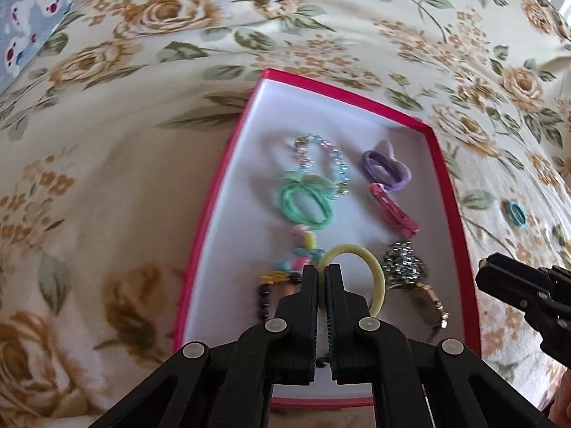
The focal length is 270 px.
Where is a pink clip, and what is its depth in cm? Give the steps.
Position in the image: (396, 218)
Edges: (368, 186), (413, 235)
Apparent span = sqrt((413 - 368)^2 + (235 - 186)^2) = 67 px
Real span ≈ 5.9 cm
Depth = focal length * real span / apparent span = 270 * 5.9 / 67 = 23.8 cm
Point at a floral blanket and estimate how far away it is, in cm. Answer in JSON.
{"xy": [100, 151], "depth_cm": 18.9}
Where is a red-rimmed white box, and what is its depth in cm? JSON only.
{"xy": [242, 233], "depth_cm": 18.4}
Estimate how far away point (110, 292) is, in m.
0.133
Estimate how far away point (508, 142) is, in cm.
43.3
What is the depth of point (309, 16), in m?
0.405
